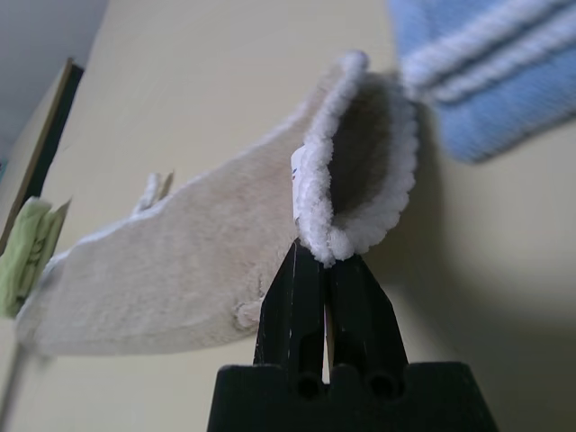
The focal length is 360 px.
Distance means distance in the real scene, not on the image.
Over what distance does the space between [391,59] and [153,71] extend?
41.6 cm

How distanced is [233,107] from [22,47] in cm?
151.0

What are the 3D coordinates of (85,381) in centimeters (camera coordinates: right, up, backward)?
(-16.5, -13.6, -29.2)

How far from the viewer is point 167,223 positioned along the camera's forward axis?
10.60 inches

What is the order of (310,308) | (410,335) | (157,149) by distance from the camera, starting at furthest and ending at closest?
(157,149) > (410,335) > (310,308)

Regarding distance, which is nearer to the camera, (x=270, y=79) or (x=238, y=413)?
(x=238, y=413)

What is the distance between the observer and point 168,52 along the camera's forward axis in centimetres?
47.8

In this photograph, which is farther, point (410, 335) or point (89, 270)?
point (89, 270)

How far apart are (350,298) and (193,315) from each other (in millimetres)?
142

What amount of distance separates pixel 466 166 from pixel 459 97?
0.086 ft

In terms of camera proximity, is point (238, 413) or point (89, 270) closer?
point (238, 413)

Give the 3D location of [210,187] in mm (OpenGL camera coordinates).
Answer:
(-52, 21, -248)

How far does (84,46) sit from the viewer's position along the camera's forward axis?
4.314 feet

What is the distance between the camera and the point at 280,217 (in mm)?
179

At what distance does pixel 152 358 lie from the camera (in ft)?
0.762

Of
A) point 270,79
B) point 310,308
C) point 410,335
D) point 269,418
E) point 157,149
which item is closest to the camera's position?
point 269,418

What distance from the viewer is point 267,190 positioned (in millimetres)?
191

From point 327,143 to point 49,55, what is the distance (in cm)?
166.0

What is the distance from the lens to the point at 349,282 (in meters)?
0.094

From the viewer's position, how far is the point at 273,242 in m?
0.177

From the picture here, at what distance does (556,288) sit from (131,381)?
0.248m

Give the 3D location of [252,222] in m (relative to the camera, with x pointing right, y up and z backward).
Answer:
(-0.018, -0.003, -0.201)

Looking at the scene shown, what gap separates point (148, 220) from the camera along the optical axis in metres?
0.292
